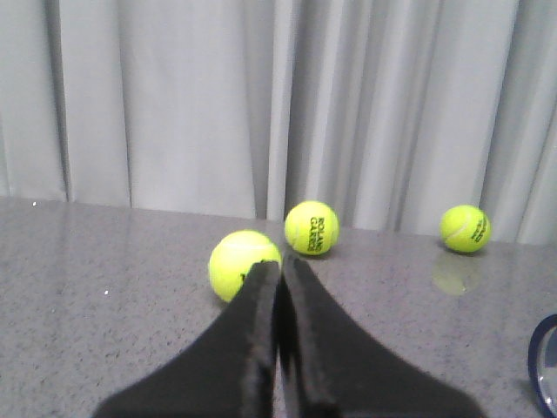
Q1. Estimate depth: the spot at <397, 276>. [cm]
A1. about 50.8 centimeters

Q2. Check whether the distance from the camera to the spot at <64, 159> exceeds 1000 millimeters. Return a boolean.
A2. false

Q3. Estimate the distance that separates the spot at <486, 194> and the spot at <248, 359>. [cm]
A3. about 69.2 centimeters

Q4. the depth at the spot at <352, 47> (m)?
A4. about 0.627 meters

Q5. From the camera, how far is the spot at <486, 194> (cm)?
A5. about 67.8 centimeters

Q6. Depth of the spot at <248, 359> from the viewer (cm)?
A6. about 7.0 centimeters

